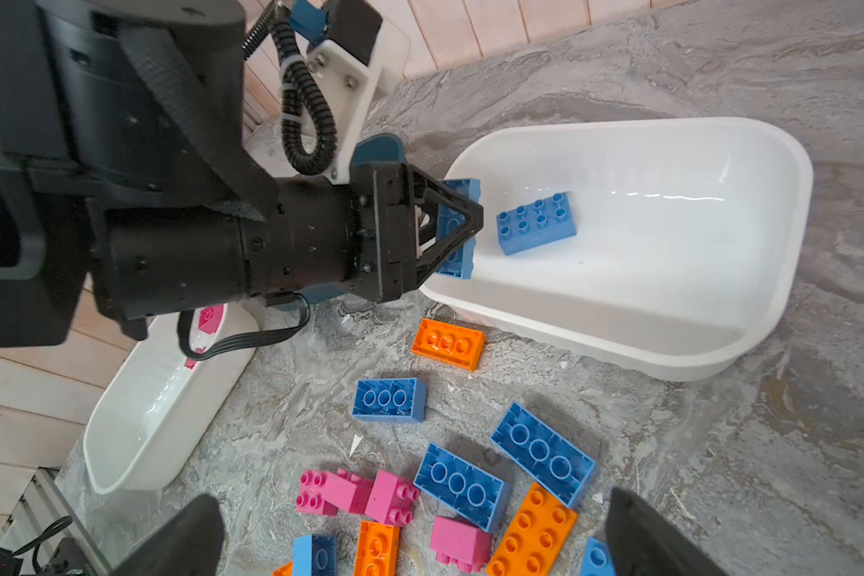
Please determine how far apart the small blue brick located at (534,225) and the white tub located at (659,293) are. around 4.3 inches
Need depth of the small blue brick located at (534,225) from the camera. around 13.6 inches
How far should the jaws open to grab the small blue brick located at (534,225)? around 1.4 inches
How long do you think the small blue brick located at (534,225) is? around 2.5 inches
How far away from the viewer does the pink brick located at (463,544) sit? around 10.0 inches
